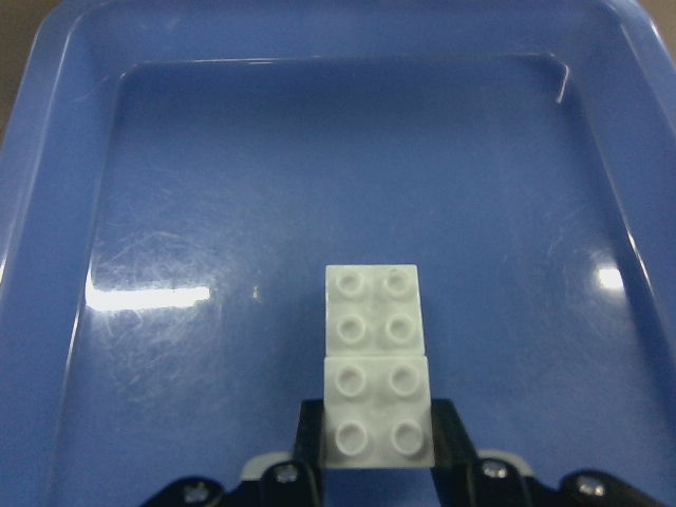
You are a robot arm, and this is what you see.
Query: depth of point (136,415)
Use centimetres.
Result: 16.5
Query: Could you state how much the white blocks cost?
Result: The price of the white blocks cannot be determined from the photo.
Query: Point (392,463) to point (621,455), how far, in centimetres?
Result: 8.4
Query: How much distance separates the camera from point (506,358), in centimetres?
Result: 17.6
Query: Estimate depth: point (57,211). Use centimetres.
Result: 18.2
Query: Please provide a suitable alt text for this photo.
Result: A robotic gripper holds studded white blocks over a blue tray.
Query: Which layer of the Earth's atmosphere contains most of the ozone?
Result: The stratosphere
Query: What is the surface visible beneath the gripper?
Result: A scratched, glossy blue tray
